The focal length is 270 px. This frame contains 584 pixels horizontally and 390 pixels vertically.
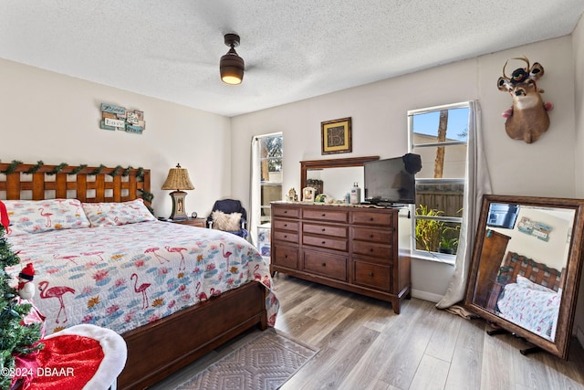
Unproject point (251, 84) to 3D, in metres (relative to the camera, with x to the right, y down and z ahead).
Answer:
(-0.51, -1.38, 3.34)

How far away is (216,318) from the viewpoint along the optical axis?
197 centimetres

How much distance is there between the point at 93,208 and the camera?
2.94 m

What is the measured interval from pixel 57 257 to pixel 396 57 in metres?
3.14

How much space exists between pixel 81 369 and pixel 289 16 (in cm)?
232

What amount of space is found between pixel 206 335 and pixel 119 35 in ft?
8.30

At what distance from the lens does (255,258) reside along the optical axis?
2270mm

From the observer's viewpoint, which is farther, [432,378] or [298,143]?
[298,143]

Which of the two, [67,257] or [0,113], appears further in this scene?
[0,113]

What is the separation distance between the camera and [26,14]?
201 centimetres

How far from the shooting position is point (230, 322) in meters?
2.06

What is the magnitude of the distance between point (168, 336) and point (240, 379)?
54 centimetres

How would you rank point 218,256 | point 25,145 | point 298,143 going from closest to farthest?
1. point 218,256
2. point 25,145
3. point 298,143

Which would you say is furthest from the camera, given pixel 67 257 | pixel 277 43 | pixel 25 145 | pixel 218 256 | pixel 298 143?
pixel 298 143

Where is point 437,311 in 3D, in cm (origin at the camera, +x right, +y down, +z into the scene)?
(143, 115, 263)

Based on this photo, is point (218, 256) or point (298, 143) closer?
point (218, 256)

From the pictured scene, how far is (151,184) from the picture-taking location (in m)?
3.87

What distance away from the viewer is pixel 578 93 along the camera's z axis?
212 cm

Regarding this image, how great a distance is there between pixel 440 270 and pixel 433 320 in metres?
0.56

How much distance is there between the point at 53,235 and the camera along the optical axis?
2.27 metres

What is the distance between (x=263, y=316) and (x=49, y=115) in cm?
319

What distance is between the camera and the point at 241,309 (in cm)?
214

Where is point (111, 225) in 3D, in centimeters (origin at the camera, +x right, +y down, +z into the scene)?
(-192, 32, 286)
